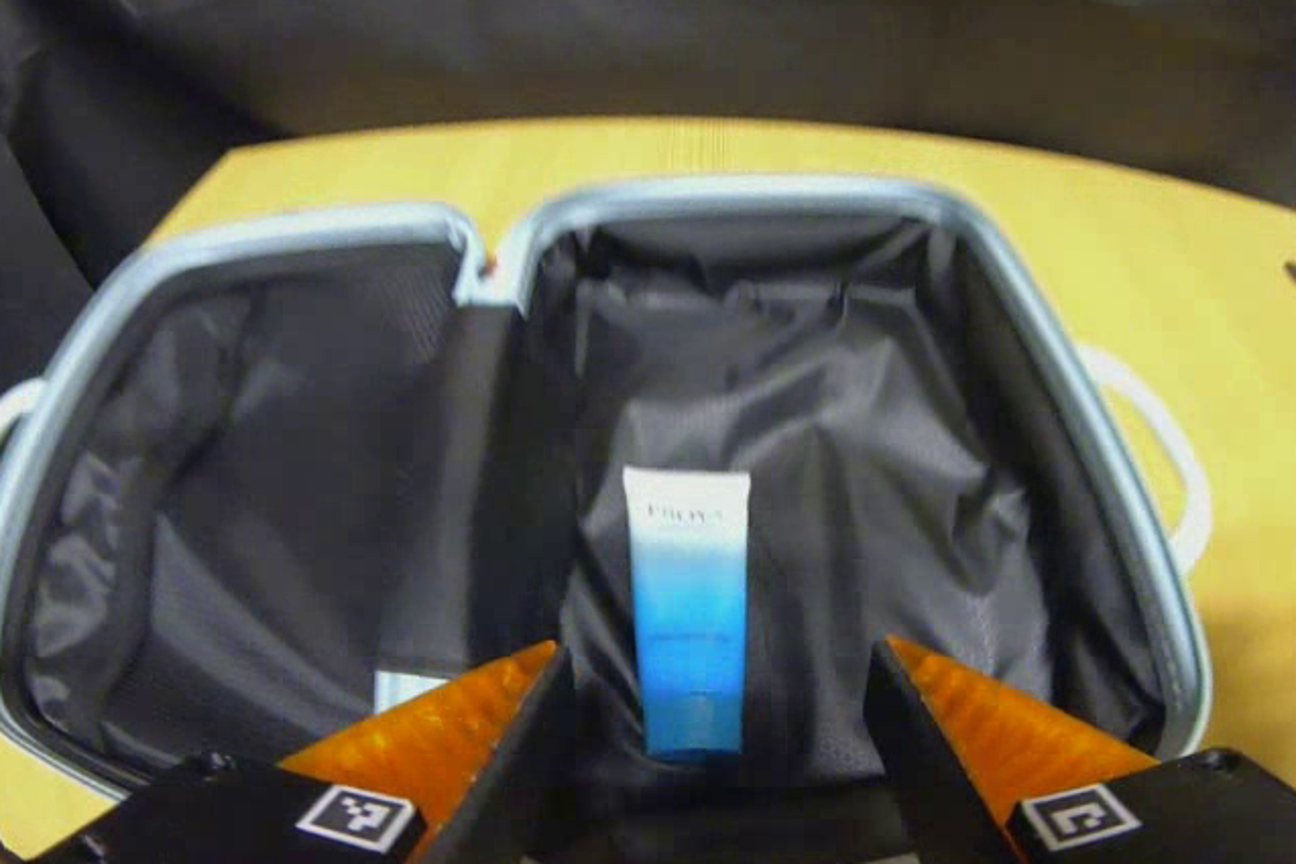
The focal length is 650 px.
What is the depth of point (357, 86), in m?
0.399
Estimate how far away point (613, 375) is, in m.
0.286
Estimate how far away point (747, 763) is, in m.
0.186
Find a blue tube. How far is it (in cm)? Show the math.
Position in the image: (686, 604)
Endpoints: (631, 613), (747, 613)
Size in the image = 747 - 631 = 116 px
True size ~ 3.9 cm
Depth = focal length * true size / size in the image = 650 * 3.9 / 116 = 21.9 cm
